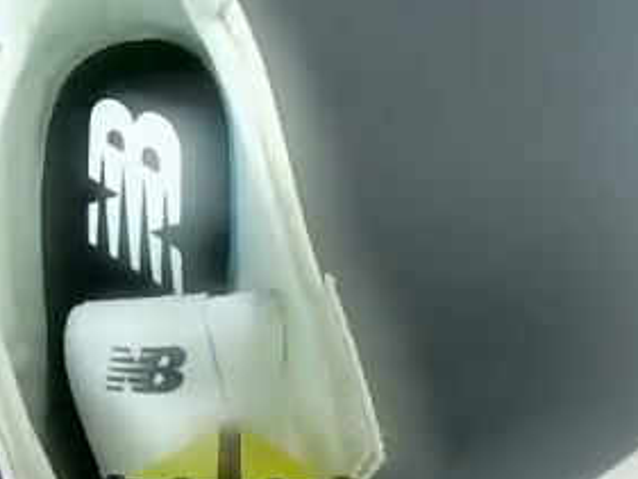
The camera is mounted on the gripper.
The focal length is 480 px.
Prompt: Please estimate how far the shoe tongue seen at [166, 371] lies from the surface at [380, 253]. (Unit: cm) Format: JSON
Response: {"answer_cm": 12.5}

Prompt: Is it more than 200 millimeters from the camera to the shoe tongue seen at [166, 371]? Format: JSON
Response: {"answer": false}

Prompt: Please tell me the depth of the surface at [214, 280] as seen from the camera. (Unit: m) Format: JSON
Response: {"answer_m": 0.139}

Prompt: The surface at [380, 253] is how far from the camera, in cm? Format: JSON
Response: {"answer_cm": 21.2}

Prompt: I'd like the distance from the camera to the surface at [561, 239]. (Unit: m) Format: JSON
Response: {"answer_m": 0.259}

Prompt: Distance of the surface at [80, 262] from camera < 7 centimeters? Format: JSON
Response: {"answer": false}

